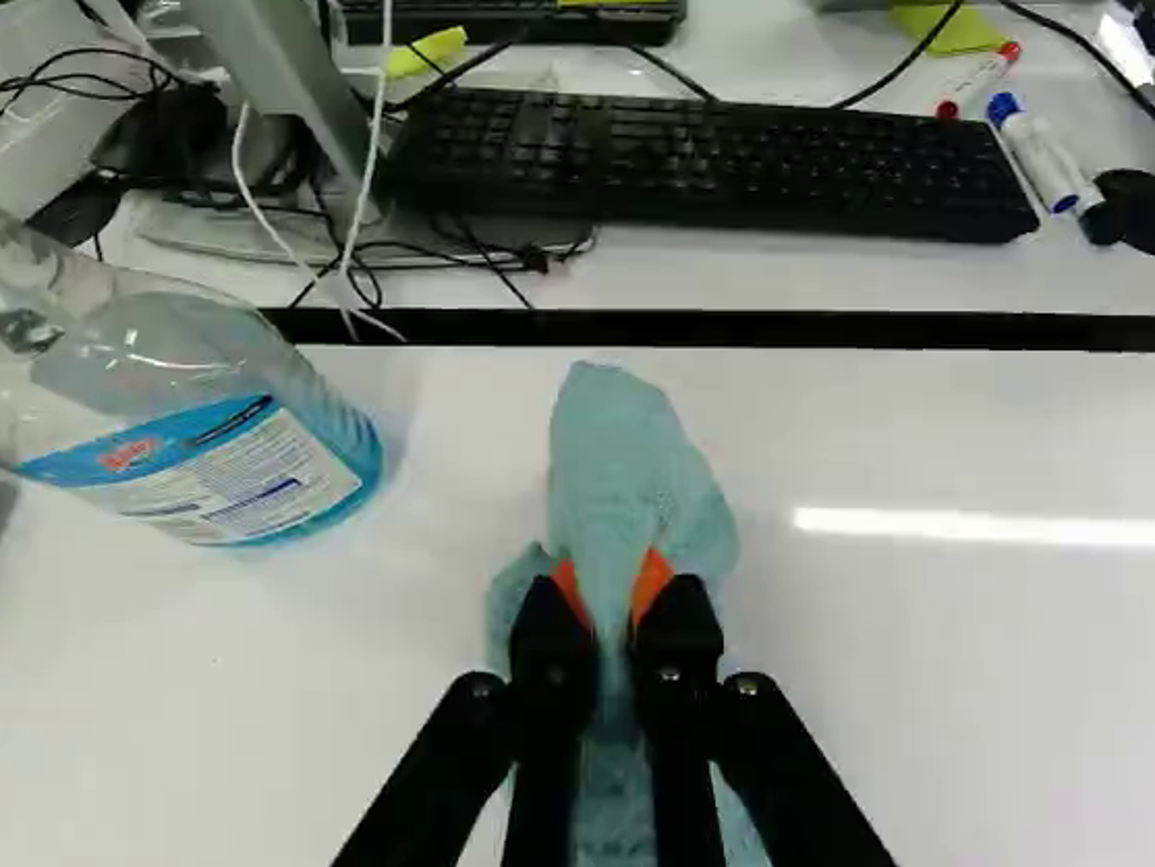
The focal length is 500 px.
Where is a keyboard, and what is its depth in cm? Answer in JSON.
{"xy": [477, 148], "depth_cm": 34.5}
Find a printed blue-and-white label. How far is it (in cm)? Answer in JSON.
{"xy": [233, 469], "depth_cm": 20.9}
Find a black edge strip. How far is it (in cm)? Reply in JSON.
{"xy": [432, 328], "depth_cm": 33.9}
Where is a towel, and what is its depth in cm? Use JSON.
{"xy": [635, 488], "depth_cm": 14.6}
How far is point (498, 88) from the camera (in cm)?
41.3
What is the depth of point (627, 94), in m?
0.41
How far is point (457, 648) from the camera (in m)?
0.26
